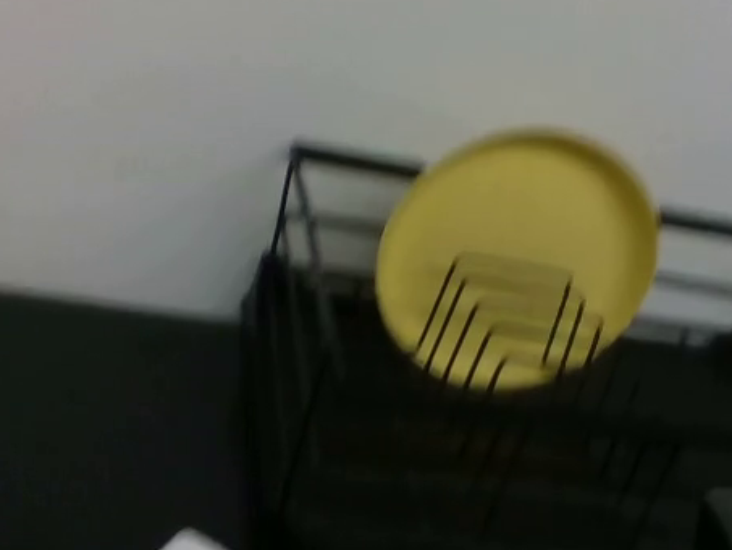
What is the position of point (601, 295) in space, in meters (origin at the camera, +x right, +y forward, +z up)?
(0.163, 0.669, -0.014)

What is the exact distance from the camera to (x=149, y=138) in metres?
0.655

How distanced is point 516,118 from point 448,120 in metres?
0.050

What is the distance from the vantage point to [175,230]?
69.4 centimetres

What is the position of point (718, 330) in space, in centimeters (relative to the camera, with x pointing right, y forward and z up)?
(30.8, 84.7, -4.9)

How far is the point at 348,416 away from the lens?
0.621 m

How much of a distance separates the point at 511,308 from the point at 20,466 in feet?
1.070

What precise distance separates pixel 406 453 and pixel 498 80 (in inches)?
10.46

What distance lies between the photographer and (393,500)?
558mm

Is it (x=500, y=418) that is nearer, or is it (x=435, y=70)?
(x=500, y=418)

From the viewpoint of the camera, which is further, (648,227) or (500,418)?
(648,227)

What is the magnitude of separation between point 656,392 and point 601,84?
241 millimetres

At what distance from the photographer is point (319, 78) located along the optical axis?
25.74 inches

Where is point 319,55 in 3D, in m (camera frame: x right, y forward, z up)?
(-0.030, 0.646, 0.143)

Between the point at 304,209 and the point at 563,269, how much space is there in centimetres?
19.5

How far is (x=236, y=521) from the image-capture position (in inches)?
20.43

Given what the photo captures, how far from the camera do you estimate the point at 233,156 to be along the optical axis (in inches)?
26.49

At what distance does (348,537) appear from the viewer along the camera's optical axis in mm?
488

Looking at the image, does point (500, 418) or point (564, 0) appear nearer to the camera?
point (500, 418)

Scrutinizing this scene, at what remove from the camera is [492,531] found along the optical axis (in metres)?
0.553

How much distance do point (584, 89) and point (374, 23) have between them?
0.531ft
